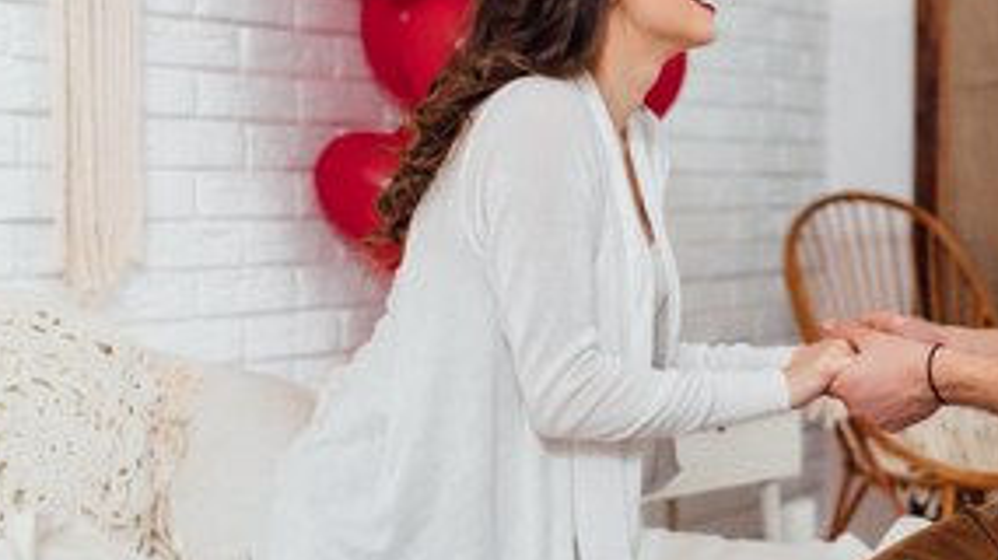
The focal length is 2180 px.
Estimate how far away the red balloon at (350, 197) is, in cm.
321.9
